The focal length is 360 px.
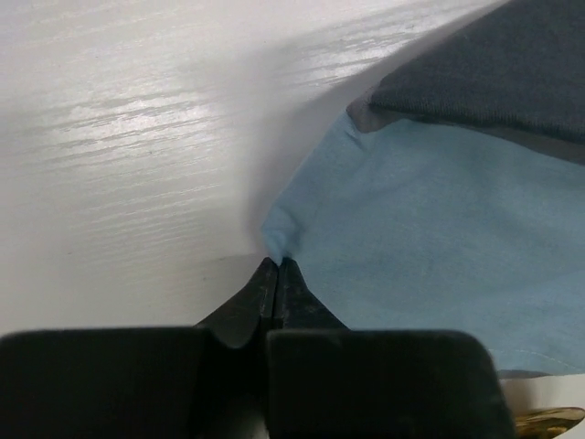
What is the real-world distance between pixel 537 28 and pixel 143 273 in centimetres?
16.7

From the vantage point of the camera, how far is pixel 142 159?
0.130 m

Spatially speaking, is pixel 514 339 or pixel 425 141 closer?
pixel 425 141

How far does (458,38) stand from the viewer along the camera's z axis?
0.121 meters

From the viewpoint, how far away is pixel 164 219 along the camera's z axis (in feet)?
0.452

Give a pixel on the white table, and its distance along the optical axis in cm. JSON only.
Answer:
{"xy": [120, 137], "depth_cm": 12.7}

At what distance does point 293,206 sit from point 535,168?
0.094 m

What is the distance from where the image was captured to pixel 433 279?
0.506 ft

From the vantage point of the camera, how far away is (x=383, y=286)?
155mm

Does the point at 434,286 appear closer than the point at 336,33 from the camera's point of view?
No

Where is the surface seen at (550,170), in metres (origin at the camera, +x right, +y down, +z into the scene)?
(0.099, -0.021, 0.137)

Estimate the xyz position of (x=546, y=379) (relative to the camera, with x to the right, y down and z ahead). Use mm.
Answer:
(132, 81, 186)

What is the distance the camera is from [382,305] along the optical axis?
0.159 metres

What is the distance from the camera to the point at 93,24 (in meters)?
0.116

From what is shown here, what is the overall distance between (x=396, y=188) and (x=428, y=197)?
0.014 metres

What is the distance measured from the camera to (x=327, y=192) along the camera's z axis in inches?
5.32

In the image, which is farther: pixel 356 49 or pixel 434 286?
pixel 434 286

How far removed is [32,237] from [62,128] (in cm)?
4.3
